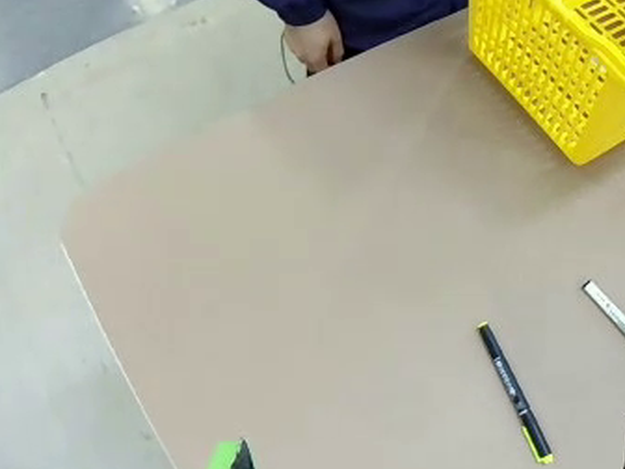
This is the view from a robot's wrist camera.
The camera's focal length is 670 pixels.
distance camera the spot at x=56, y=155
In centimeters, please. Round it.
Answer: The camera is separated from the spot at x=56, y=155 by 171 centimeters.
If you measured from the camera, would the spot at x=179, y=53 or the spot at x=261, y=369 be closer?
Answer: From the camera's viewpoint, the closer of the spot at x=179, y=53 and the spot at x=261, y=369 is the spot at x=261, y=369.
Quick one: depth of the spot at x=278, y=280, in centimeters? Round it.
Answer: The spot at x=278, y=280 is at a depth of 60 centimeters.
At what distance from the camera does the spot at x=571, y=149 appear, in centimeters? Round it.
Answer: The spot at x=571, y=149 appears at a camera distance of 62 centimeters.
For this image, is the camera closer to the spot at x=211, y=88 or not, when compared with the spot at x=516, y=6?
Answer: No.
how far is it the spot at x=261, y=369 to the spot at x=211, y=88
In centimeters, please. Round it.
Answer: Straight-line distance, the spot at x=261, y=369 to the spot at x=211, y=88: 137 centimeters.
